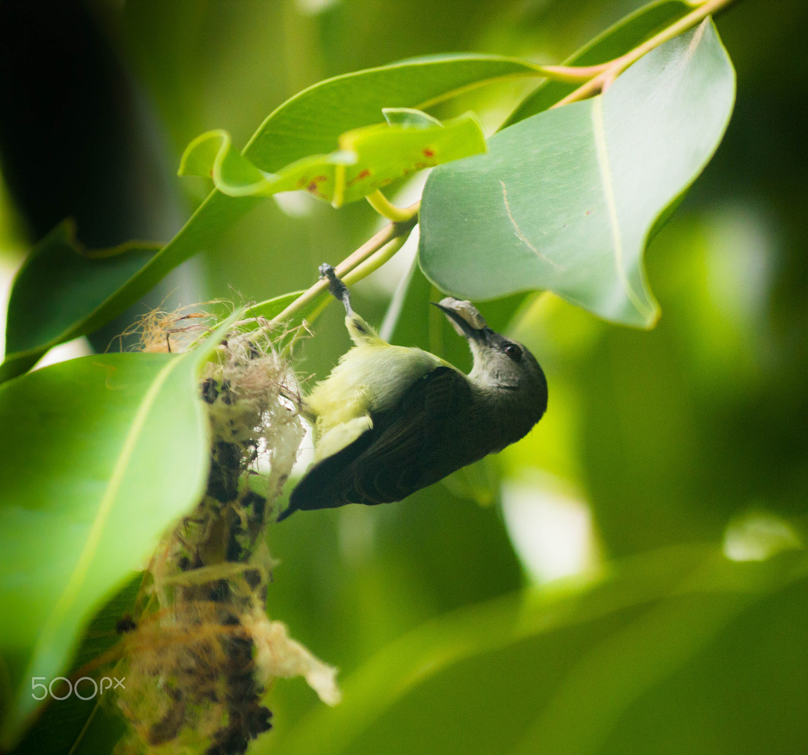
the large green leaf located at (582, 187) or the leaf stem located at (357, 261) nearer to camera The large green leaf.
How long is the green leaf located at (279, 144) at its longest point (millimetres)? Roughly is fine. ~166 mm.
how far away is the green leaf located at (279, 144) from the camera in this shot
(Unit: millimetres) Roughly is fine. ~225 mm.
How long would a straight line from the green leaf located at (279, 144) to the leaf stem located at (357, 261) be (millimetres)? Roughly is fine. ~44 mm.
